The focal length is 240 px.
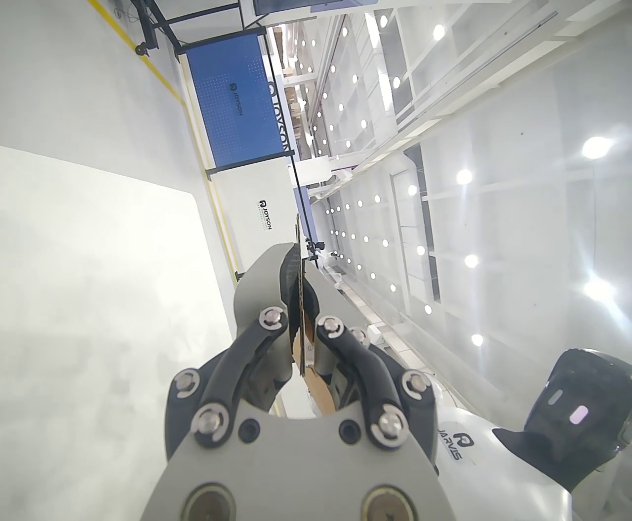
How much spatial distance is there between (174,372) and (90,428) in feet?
0.670

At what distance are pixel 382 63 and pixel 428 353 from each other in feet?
22.335

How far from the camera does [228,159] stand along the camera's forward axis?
10.070 feet

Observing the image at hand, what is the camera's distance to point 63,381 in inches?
9.17

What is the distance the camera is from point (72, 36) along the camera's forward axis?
1061 millimetres

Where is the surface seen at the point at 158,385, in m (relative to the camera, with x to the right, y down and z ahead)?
(-0.248, 0.208, 0.397)

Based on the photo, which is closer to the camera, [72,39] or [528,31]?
[72,39]

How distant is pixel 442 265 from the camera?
527.1 centimetres

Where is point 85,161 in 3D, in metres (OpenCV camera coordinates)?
(-1.048, -0.502, 1.074)

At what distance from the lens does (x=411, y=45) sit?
13.038ft

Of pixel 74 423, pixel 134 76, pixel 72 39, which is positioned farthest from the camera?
pixel 134 76

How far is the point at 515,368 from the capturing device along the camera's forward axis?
4.013 metres

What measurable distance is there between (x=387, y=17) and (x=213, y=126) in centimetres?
434.0

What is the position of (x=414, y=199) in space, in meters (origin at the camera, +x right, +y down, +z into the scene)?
(2.643, -1.548, 5.493)

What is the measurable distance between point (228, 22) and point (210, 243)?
2.579 metres

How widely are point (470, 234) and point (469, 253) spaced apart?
0.385m

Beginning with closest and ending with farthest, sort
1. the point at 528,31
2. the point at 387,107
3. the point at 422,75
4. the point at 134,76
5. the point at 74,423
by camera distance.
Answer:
the point at 74,423, the point at 134,76, the point at 528,31, the point at 422,75, the point at 387,107

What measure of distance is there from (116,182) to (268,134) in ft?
10.006

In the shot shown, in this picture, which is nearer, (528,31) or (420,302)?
(528,31)

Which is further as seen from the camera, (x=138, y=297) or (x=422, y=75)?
(x=422, y=75)

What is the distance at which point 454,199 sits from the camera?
4.672 meters

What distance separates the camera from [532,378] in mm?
3724

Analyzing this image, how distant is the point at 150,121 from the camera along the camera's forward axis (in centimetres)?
183.2
